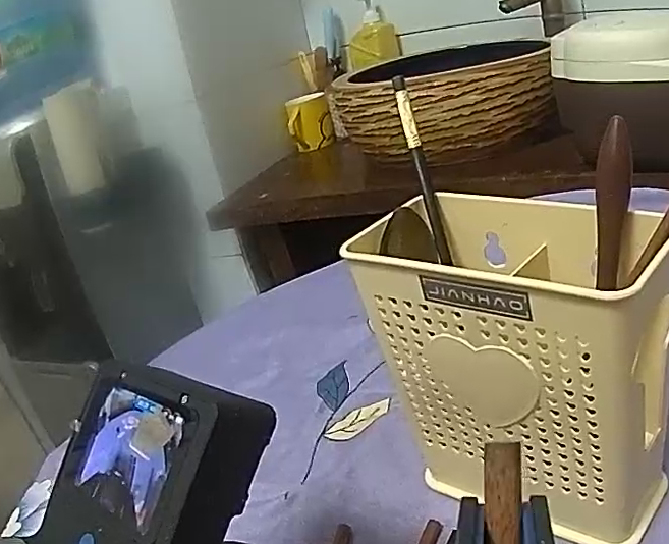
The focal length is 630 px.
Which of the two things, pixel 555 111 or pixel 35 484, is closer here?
pixel 35 484

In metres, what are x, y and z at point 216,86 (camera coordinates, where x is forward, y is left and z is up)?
(1.092, 0.225, 0.334)

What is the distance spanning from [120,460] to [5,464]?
118.7 centimetres

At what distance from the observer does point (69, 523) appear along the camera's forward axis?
0.205m

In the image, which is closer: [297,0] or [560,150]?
[560,150]

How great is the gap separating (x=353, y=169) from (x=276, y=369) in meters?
0.571

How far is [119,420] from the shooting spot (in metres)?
0.221

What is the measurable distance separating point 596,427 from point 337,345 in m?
0.300

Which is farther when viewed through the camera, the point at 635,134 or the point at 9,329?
the point at 9,329

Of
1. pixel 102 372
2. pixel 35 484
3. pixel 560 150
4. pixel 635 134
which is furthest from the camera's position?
pixel 560 150

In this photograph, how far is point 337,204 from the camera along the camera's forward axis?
94.0 cm

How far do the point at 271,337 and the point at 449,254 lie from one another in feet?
0.907

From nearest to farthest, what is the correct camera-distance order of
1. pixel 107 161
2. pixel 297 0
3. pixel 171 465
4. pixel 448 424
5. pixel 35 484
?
pixel 171 465 < pixel 448 424 < pixel 35 484 < pixel 107 161 < pixel 297 0

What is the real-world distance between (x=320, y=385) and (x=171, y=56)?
776mm

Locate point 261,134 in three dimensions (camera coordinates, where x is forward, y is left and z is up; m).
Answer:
(1.205, 0.151, 0.266)

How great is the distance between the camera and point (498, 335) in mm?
242

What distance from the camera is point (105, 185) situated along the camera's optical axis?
0.960m

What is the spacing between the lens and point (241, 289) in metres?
1.209

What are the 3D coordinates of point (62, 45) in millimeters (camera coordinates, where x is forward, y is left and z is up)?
(999, 506, 407)

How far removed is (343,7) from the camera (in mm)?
1271

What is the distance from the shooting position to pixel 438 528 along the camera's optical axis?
31.2cm

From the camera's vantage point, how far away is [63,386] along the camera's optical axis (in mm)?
1129

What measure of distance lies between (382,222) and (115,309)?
2.920ft
